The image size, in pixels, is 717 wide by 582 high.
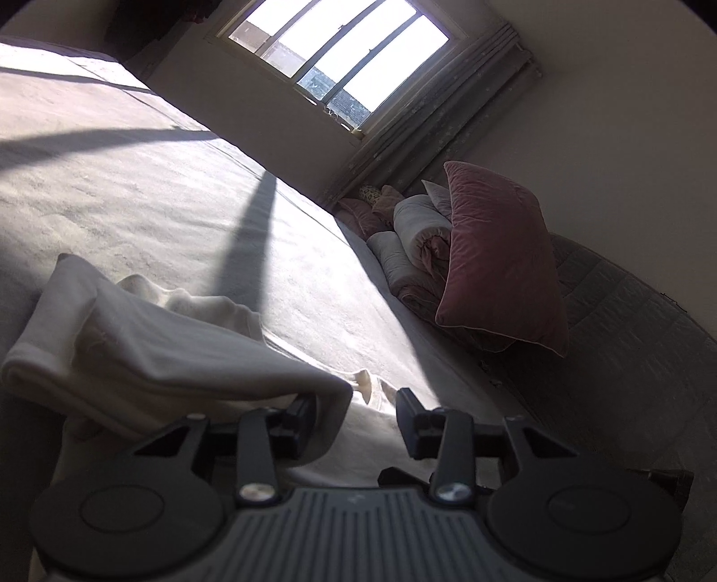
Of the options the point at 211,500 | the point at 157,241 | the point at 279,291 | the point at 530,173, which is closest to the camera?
the point at 211,500

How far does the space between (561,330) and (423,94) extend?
1935mm

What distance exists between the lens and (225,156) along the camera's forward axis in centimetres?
87.4

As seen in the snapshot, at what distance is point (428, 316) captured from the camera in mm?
947

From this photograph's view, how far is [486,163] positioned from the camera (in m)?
2.08

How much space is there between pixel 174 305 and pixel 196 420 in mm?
136

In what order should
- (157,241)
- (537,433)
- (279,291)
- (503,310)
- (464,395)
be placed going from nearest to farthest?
(537,433) < (157,241) < (279,291) < (464,395) < (503,310)

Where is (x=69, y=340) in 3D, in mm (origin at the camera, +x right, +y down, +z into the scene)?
(-102, 9, 86)

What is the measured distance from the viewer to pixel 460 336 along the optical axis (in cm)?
99.8

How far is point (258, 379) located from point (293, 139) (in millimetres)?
2324

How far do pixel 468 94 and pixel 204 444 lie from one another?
106.17 inches

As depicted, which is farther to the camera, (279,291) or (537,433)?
(279,291)

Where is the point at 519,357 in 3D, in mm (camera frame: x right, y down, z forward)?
(570, 146, 1072)

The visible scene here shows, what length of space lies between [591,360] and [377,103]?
2.29 m

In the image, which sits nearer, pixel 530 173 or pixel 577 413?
pixel 577 413

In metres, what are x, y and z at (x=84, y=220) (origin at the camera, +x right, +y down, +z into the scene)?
(-0.223, -0.078, 0.200)

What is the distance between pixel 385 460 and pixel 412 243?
31.26 inches

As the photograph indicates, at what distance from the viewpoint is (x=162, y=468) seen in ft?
0.20

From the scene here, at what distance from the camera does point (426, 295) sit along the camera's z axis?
0.95 meters

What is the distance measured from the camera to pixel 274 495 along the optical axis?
60mm

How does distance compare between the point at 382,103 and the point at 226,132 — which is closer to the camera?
the point at 226,132

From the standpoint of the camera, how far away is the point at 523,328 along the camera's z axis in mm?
804

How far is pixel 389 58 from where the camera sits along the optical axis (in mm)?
2009
